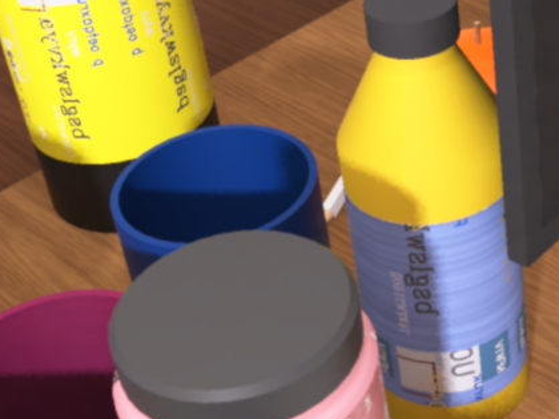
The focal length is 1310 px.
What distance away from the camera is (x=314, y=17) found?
229.7 centimetres

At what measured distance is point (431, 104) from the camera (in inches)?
16.11

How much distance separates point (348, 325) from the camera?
0.319m

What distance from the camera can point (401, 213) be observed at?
42.3 centimetres

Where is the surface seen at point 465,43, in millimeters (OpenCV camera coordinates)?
(80, -72, 558)

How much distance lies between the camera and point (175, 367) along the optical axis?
315 millimetres

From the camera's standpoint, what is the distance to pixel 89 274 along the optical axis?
0.593m

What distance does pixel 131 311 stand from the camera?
33.4cm

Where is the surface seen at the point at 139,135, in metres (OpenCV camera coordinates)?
(-0.062, -0.033, 0.584)

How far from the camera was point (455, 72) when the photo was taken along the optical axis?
0.412 meters

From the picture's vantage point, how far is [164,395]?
0.311 meters
